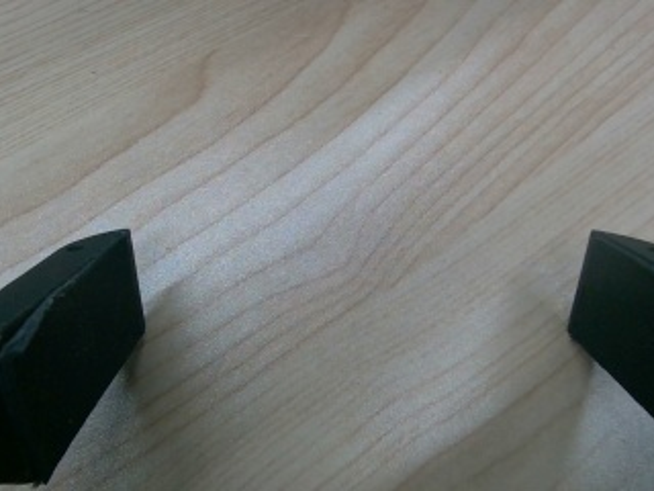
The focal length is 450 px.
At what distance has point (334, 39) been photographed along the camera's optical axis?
14.5 cm

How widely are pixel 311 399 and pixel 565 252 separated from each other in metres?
0.07

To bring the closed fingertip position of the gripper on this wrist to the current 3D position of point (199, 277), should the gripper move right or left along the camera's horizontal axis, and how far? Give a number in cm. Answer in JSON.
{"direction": "left", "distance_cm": 4.0}

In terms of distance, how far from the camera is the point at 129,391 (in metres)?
0.10

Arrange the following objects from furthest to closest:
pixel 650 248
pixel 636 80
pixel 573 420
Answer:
1. pixel 636 80
2. pixel 573 420
3. pixel 650 248

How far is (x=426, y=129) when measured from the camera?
131mm

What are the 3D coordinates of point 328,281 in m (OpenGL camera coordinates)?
(0.000, -0.009, -0.111)

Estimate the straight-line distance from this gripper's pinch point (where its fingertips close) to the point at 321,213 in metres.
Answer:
0.02

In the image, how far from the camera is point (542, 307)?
0.11 metres

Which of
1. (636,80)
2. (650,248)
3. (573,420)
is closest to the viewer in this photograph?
(650,248)

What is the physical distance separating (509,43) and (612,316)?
0.10 meters

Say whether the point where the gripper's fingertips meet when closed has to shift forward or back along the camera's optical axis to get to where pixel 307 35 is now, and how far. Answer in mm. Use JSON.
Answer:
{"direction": "forward", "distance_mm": 34}

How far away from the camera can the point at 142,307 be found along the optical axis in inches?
3.91

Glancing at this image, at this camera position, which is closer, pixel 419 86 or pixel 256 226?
pixel 256 226

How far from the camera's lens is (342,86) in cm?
13.7

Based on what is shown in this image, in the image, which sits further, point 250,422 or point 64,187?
point 64,187

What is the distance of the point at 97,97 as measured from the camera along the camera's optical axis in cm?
13.3

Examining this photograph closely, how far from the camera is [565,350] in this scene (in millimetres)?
106

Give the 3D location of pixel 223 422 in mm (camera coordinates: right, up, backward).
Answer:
(-23, -39, -97)

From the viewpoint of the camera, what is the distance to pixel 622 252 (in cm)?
7.7

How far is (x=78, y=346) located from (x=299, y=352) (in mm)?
49

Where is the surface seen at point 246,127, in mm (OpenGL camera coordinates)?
(-24, 34, -130)

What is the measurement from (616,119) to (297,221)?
0.10 meters

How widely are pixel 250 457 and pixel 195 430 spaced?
0.01m

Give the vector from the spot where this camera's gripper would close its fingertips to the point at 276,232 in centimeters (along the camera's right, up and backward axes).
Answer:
(-2.1, 0.6, -0.4)

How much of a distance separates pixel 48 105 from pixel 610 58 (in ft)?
0.58

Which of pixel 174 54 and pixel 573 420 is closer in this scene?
pixel 573 420
